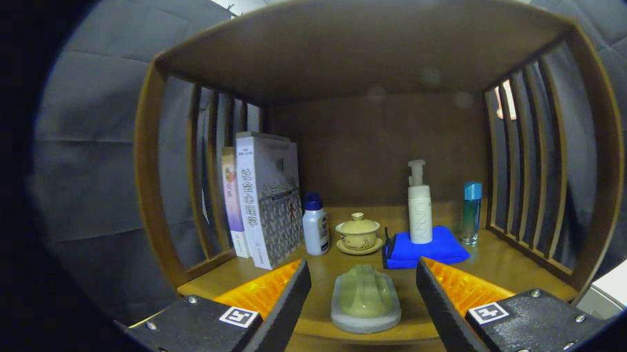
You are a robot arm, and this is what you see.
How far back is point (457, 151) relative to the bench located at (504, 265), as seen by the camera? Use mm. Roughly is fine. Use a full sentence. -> In this image, point (457, 151) is behind the bench located at (504, 265) by roughly 184mm.
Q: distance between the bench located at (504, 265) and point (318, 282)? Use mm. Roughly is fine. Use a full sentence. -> The direct distance between the bench located at (504, 265) and point (318, 282) works out to 291mm.
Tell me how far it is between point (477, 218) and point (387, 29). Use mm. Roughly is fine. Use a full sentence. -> Measured in 3D, the distance from point (477, 218) to point (387, 29) is 387mm.
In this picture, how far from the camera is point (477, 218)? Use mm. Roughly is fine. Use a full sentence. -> The camera is separated from point (477, 218) by 328mm.
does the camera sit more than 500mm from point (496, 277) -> No.
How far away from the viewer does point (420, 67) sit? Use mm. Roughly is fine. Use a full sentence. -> The camera sees point (420, 67) at a depth of 290mm.
